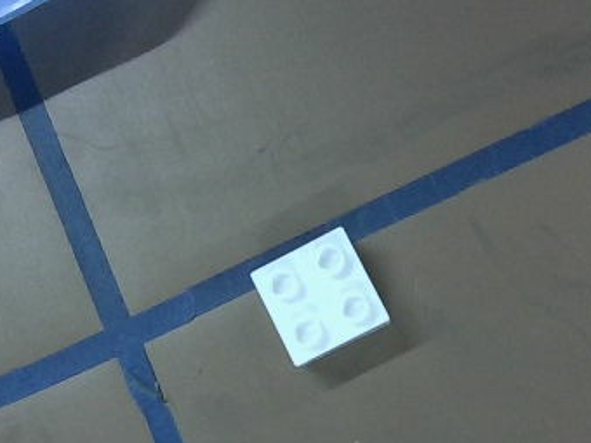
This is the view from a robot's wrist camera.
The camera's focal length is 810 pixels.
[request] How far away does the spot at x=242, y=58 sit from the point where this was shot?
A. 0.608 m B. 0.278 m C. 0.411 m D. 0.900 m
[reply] B. 0.278 m
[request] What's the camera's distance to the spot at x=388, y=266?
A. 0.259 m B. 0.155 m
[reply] A. 0.259 m
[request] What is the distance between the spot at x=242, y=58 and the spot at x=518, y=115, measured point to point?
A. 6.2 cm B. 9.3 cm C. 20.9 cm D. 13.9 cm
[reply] B. 9.3 cm
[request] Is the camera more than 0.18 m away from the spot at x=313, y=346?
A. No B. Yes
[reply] B. Yes
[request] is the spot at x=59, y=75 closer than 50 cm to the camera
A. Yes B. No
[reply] A. Yes
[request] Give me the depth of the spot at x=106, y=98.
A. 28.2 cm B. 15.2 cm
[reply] A. 28.2 cm
